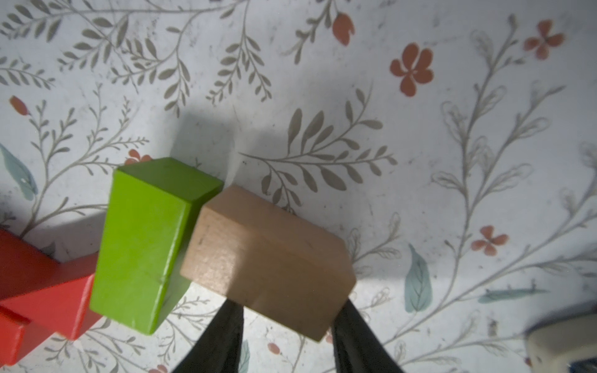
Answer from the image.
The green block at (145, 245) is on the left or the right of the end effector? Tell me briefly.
The lateral correction needed for the green block at (145, 245) is to the left.
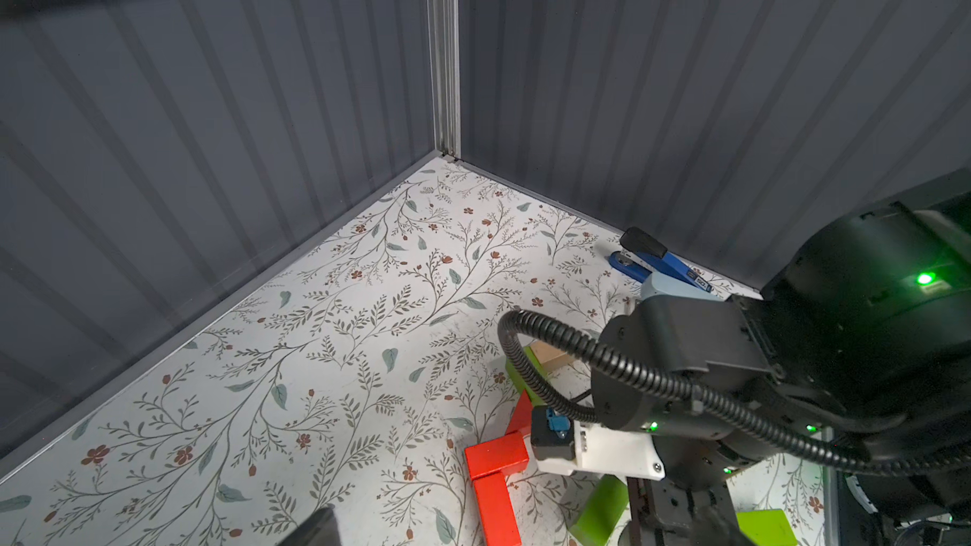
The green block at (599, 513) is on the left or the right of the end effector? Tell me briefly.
The lateral correction needed for the green block at (599, 513) is to the right.
